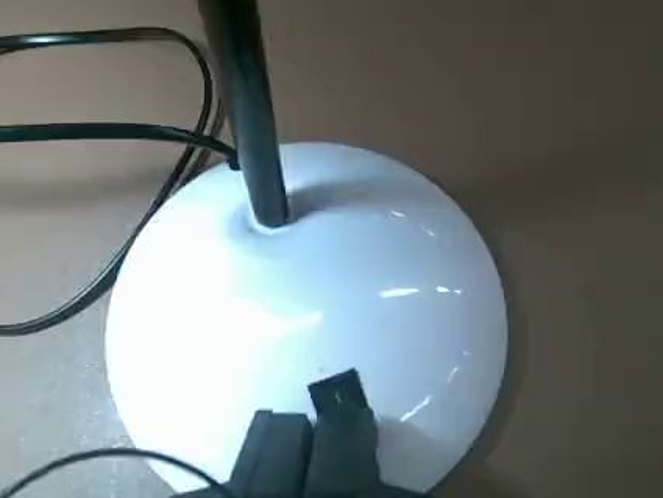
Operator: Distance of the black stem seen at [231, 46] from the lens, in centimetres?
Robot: 12.4 cm.
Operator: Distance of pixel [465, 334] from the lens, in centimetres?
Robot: 20.6 cm.
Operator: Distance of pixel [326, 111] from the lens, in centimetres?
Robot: 25.4 cm.
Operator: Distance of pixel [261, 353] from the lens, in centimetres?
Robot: 20.1 cm.
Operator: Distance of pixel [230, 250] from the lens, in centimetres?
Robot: 21.1 cm.
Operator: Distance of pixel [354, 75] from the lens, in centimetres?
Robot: 26.1 cm.
